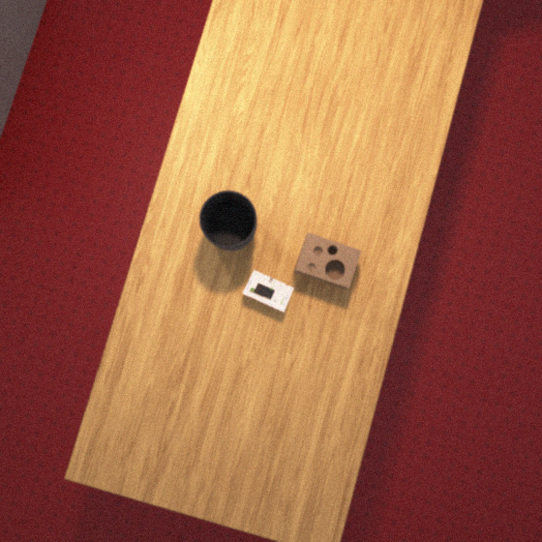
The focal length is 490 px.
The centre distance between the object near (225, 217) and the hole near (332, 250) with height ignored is 19.9 centimeters.
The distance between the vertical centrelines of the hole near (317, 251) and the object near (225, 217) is 17.3 centimeters.
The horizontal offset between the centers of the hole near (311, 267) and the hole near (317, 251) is 3.3 centimeters.
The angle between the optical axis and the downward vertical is 5 deg.
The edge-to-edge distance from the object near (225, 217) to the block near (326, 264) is 9.3 centimeters.
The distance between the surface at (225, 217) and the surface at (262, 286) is 15.7 centimeters.
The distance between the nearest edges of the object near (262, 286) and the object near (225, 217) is 4.8 centimeters.
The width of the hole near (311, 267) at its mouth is 1.6 centimeters.
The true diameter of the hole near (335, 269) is 3.8 centimeters.
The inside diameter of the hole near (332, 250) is 1.9 centimeters.
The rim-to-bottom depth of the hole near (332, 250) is 2.3 centimeters.
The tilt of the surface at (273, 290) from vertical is 61 deg.
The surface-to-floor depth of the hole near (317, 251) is 0.8 centimeters.
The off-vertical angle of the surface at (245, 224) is 90 deg.
